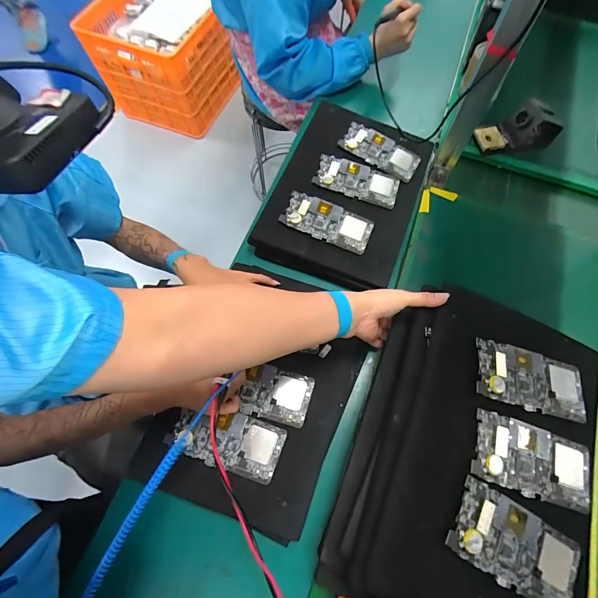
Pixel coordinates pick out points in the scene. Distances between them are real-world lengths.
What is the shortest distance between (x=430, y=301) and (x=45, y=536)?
51.5 cm

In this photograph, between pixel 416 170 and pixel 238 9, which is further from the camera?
pixel 238 9

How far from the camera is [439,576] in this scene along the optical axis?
30.9 centimetres

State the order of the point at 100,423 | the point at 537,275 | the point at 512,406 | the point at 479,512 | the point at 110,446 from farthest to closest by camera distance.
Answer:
the point at 110,446, the point at 537,275, the point at 100,423, the point at 512,406, the point at 479,512

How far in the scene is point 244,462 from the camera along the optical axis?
0.463 m

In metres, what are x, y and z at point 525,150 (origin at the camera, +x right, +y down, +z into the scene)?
(0.455, -0.297, 0.615)

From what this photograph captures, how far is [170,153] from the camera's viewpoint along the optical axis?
1.444 metres

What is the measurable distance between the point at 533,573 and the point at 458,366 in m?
0.214

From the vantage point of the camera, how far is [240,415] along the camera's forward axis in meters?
0.483

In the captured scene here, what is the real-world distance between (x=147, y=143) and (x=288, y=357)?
1313 millimetres

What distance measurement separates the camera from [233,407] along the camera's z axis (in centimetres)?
47.3

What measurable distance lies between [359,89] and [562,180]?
0.464 m

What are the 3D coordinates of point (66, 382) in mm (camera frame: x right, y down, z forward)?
(-158, 57, 243)

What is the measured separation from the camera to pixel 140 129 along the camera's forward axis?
1.429 meters

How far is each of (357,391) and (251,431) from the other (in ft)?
0.560

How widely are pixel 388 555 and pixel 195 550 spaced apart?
0.284 m

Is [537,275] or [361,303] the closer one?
[361,303]

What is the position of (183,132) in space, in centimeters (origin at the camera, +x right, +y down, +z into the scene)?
(-50.3, -73.8, 149.6)

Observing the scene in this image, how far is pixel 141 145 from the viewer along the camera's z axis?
1411 mm

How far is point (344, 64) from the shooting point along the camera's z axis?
0.653m

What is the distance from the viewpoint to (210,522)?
47.1cm

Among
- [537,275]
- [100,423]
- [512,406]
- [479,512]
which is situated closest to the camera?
[479,512]

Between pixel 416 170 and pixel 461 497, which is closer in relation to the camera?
pixel 461 497
